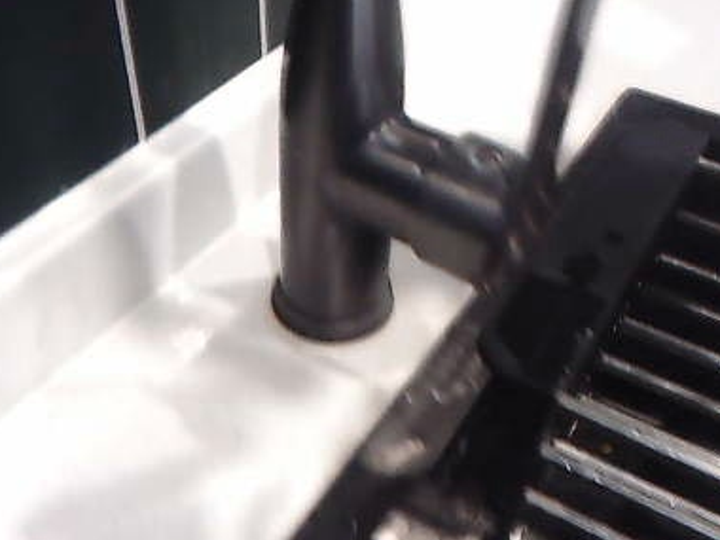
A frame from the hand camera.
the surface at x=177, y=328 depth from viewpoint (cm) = 32
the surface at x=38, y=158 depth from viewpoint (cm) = 27
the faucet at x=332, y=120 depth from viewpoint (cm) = 27
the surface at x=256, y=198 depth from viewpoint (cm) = 38
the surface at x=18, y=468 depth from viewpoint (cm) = 27
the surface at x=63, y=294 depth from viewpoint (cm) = 29
